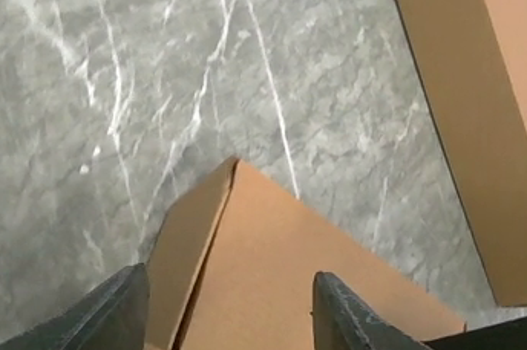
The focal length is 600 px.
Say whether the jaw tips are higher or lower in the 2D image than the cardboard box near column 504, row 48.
lower

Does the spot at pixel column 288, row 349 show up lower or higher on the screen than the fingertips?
lower

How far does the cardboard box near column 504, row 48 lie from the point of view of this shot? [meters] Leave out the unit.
0.403

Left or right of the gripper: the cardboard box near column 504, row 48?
right

